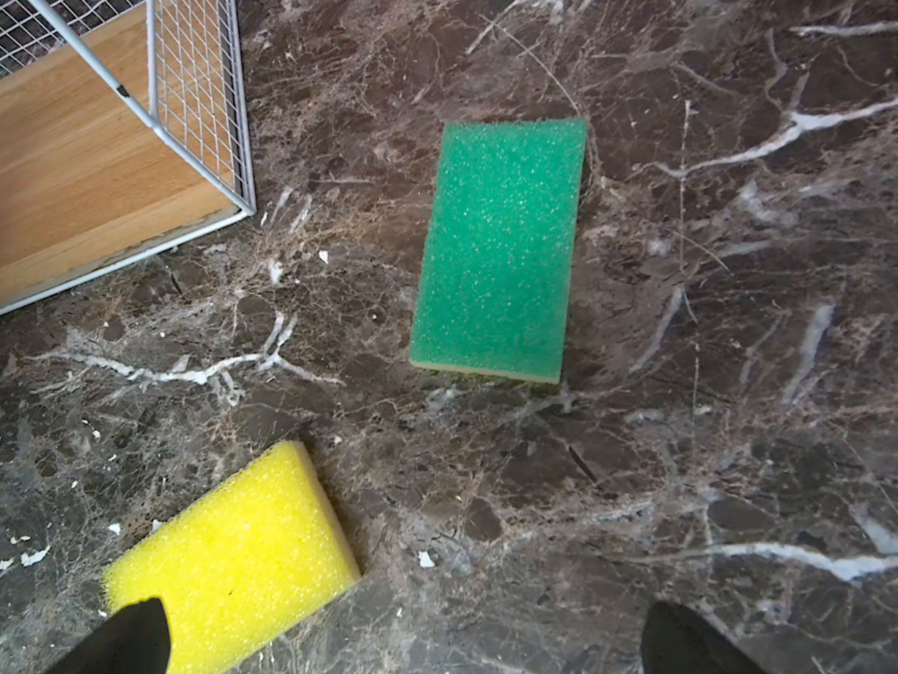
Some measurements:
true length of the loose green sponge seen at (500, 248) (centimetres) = 11.6
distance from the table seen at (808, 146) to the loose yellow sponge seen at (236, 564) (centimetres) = 30.8
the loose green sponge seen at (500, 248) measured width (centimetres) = 6.7
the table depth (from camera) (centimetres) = 21.7
